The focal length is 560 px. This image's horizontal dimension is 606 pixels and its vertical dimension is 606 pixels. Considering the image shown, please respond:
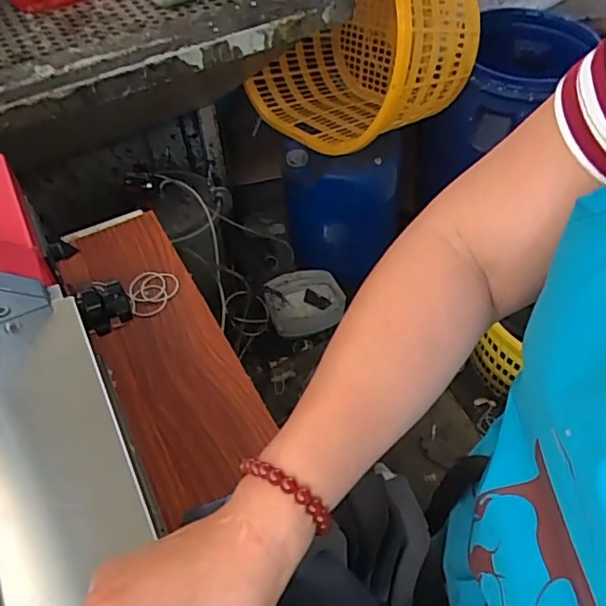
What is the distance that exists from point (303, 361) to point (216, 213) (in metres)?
0.426

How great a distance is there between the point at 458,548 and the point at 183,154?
1.363 metres

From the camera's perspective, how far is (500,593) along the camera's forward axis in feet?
0.877

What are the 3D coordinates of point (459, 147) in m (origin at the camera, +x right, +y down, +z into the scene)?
(0.371, -0.370, 1.324)

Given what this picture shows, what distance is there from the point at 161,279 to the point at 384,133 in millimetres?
725

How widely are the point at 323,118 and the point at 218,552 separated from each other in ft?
4.196

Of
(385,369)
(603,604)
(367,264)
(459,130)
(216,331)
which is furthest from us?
(367,264)

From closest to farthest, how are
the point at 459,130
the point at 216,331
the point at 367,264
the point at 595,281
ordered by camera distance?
the point at 595,281 → the point at 216,331 → the point at 459,130 → the point at 367,264

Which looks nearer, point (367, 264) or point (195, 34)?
point (195, 34)

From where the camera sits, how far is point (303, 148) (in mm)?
1319

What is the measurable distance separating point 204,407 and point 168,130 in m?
1.065

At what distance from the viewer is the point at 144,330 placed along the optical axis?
652mm

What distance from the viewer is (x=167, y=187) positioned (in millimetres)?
1278

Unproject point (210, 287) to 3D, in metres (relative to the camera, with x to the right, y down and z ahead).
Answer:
(-0.227, -0.038, 1.375)

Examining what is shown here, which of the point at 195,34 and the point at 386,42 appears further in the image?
the point at 386,42

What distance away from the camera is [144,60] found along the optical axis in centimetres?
85.0

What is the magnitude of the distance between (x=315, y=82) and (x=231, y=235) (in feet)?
1.585

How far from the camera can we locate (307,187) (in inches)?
52.19

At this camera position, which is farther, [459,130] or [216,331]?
[459,130]

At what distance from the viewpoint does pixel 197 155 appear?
5.174 feet

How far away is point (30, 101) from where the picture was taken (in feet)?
2.612

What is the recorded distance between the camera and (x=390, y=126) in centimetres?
121.1

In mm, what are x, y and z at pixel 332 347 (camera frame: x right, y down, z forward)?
(17, 25, 317)
